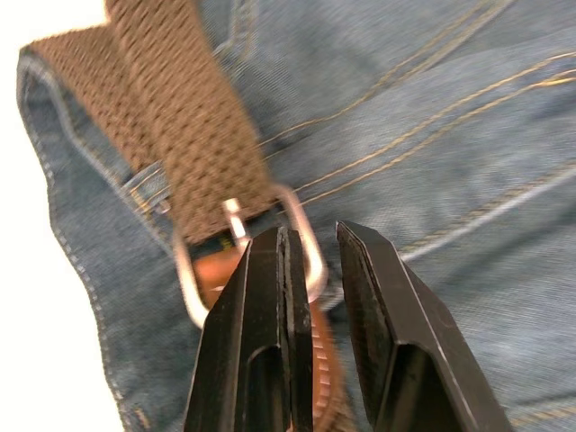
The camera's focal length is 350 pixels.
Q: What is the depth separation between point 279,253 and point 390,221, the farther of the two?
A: 4.6 cm.
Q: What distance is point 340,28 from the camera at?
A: Roughly 17.2 cm from the viewpoint.
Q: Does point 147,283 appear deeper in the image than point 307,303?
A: yes
